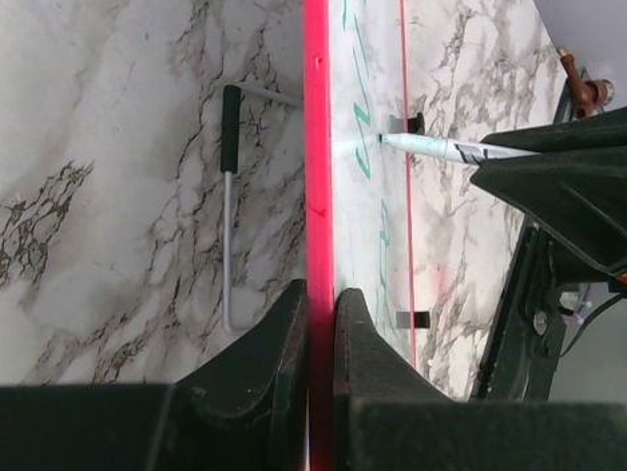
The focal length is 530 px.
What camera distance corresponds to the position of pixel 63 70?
10.16 inches

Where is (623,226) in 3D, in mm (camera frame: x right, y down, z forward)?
(135, -4, 219)

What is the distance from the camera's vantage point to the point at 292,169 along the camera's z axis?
0.353 meters

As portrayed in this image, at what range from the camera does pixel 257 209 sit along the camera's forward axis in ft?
1.087

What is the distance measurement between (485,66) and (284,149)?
1.024 feet

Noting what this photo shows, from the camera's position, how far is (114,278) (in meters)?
0.268

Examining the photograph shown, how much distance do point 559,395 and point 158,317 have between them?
526 millimetres

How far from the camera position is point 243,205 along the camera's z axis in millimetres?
324

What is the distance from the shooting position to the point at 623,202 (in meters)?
0.214

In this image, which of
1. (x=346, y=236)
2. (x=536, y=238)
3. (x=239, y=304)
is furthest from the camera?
(x=536, y=238)

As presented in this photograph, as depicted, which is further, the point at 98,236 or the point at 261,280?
the point at 261,280

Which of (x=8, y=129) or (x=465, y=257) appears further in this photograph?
(x=465, y=257)

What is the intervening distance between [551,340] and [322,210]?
560 mm

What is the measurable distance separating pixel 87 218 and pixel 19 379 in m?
0.078

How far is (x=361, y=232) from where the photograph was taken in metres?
0.171

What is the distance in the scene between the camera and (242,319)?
317mm

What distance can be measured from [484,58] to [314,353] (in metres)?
0.533

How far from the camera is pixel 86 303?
0.257 metres

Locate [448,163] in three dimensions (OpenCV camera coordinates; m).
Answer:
(0.127, -0.067, 0.484)

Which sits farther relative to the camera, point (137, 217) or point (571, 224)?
point (137, 217)

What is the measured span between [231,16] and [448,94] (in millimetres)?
244

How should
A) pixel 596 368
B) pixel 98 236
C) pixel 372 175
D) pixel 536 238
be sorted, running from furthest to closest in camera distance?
pixel 596 368
pixel 536 238
pixel 98 236
pixel 372 175

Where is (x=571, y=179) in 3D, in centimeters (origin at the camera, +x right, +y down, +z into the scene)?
(11.0, -2.4, 21.6)
